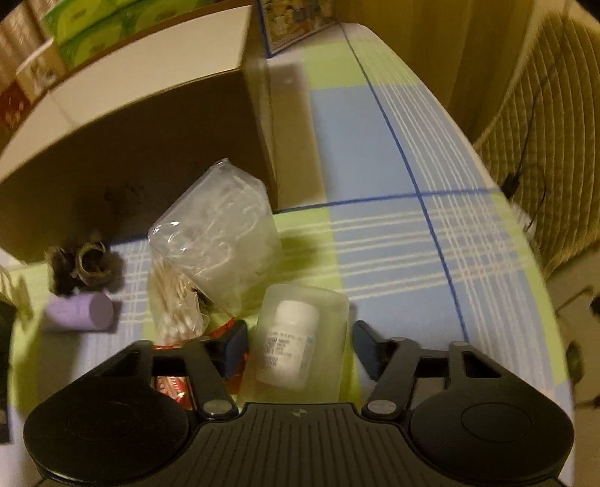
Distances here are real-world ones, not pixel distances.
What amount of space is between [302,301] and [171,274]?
9.0 centimetres

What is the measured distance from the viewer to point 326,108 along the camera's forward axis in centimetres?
26.7

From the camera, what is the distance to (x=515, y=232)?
0.187 meters

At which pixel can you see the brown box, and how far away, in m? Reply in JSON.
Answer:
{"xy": [150, 150], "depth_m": 0.137}

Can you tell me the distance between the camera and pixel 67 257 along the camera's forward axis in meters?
0.165

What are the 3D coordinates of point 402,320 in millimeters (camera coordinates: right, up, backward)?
(66, -39, -168)

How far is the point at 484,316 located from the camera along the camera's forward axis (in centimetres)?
16.0

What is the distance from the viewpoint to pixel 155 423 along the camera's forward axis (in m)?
0.047

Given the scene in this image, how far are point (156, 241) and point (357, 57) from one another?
38.6 centimetres

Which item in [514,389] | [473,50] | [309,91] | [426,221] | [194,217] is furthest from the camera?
[473,50]

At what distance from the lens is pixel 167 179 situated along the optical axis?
0.162 metres

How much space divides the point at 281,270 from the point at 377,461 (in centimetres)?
15.6

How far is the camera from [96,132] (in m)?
0.114

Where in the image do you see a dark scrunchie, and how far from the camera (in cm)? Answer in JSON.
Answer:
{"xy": [82, 265], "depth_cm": 16.6}

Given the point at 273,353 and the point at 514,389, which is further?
the point at 273,353

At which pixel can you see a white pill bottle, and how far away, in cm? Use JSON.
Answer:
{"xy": [296, 345], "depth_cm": 13.1}

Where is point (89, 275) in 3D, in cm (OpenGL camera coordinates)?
(-15.8, -1.3, -16.8)

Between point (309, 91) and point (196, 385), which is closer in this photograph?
point (196, 385)

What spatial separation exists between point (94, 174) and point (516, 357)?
1.023ft

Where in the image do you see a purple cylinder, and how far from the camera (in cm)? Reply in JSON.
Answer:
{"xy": [81, 317], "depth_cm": 16.1}

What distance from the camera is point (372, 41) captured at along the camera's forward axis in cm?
35.8
